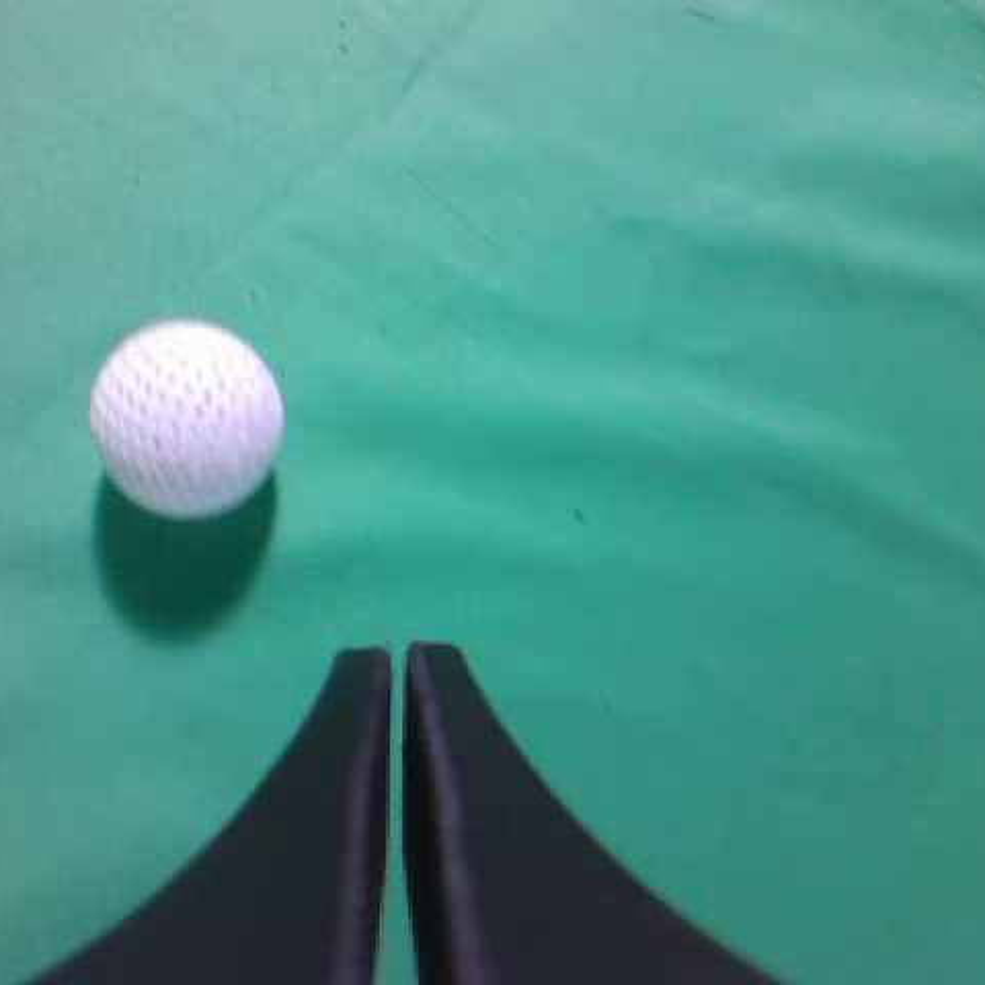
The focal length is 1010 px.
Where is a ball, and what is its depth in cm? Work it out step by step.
Position in the image: (187, 409)
Edge pixels: (187, 321), (187, 518)
Size in pixels = 518 − 321 = 197 px
Actual size ≈ 4.1 cm
Distance = focal length × actual size / size in pixels = 1010 × 4.1 / 197 = 21.0 cm
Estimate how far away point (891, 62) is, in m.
0.253
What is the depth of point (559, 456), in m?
0.234
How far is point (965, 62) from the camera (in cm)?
25.4
